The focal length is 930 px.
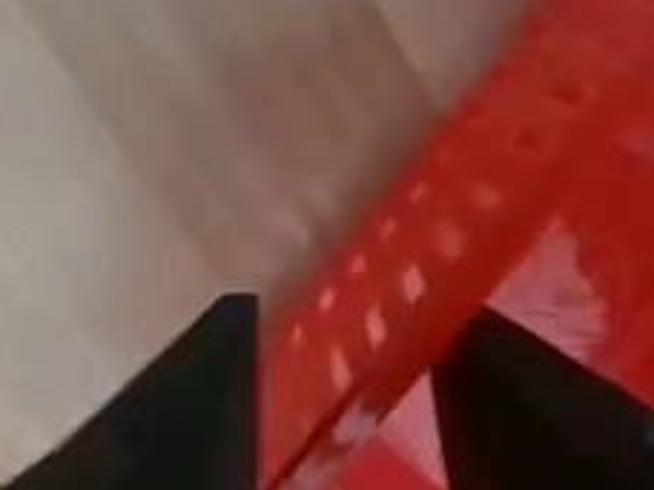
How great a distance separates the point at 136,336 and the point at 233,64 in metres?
0.046

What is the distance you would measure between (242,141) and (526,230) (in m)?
0.060

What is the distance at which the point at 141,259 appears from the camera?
144mm

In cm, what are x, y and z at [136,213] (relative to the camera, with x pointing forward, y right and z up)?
(14.1, -2.9, 0.5)

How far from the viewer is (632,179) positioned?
0.481ft

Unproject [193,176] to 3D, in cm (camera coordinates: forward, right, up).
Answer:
(14.0, -2.0, 1.0)

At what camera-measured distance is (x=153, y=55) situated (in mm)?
133

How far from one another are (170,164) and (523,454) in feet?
0.247

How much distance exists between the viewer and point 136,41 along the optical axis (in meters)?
0.132

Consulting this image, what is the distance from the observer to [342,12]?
135 millimetres

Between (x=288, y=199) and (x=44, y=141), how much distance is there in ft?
0.122

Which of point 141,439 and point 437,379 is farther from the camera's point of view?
point 437,379

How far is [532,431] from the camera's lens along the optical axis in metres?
0.081

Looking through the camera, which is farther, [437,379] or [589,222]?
[589,222]

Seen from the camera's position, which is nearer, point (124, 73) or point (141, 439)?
point (141, 439)

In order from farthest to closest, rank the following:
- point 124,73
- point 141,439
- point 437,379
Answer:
1. point 124,73
2. point 437,379
3. point 141,439

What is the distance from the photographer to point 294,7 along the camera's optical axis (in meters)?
0.134

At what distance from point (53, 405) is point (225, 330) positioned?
0.222 feet

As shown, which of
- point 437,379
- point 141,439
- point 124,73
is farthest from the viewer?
point 124,73

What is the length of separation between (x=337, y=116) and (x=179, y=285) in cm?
3.6

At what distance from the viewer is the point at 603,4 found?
0.109 metres

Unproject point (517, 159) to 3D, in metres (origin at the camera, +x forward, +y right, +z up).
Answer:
(0.098, 0.019, 0.009)

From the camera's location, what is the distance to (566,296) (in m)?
0.152
